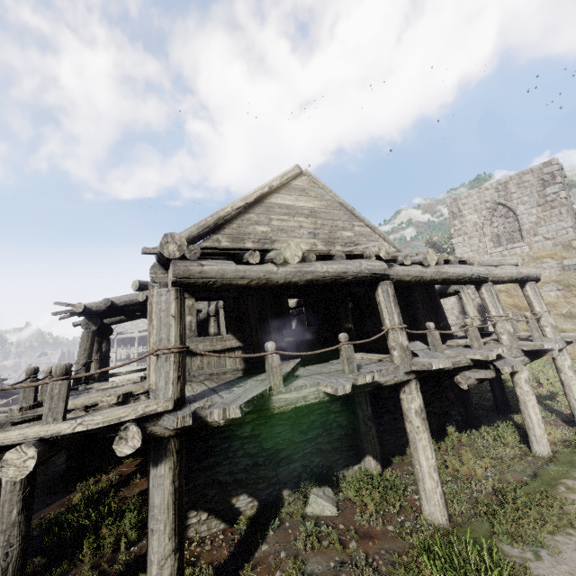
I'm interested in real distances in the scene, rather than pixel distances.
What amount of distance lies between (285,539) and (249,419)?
292cm

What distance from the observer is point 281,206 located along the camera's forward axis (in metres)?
8.77

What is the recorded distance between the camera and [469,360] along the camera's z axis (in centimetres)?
688

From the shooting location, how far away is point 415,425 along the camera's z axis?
5.67 meters

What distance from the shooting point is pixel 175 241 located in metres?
4.73

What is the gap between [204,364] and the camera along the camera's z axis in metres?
6.47

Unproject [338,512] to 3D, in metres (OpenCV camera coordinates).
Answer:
(1.03, 4.55, 5.84)

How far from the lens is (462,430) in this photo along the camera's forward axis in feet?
30.6

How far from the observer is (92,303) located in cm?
987

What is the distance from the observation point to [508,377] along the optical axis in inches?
607

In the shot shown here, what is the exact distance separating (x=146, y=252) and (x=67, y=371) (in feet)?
7.34

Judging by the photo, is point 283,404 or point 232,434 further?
point 232,434

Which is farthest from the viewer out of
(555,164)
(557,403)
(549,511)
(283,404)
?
(555,164)

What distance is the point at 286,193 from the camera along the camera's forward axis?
8938 mm

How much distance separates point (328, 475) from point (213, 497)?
8.45 feet

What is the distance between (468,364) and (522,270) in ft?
15.2

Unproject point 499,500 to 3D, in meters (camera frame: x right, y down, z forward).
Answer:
(4.29, 4.31, 5.83)

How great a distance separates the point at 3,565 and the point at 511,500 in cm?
898

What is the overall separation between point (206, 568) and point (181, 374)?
11.2 feet

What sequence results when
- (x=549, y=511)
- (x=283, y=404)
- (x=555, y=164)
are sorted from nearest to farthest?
(x=283, y=404) < (x=549, y=511) < (x=555, y=164)

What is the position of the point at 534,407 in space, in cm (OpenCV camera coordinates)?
(646, 313, 755)

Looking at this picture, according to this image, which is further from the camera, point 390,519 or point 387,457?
point 387,457

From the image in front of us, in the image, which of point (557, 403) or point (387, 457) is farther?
point (557, 403)
